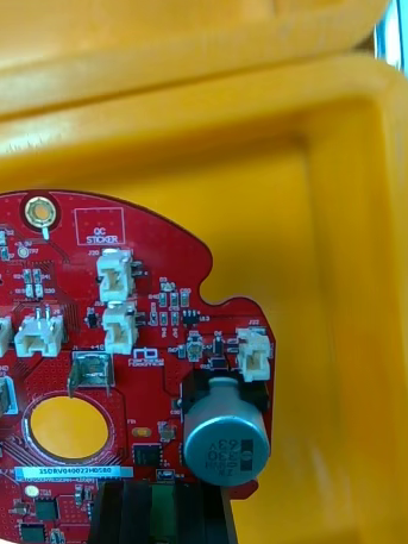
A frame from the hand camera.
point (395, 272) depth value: 17.9 cm
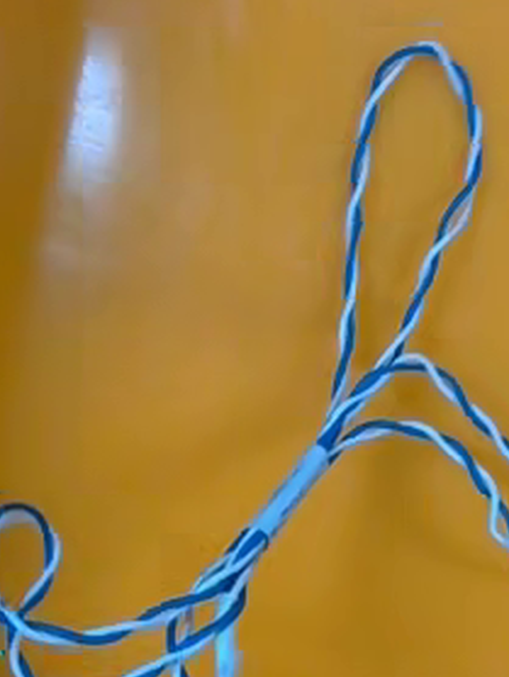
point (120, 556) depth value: 17.5 cm
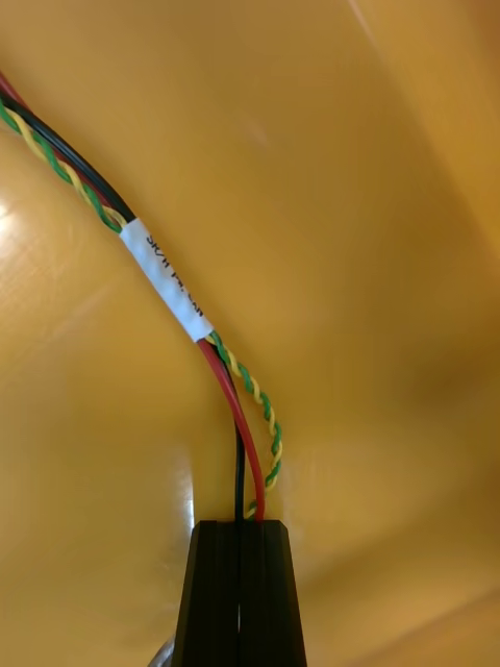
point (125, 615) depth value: 11.2 cm
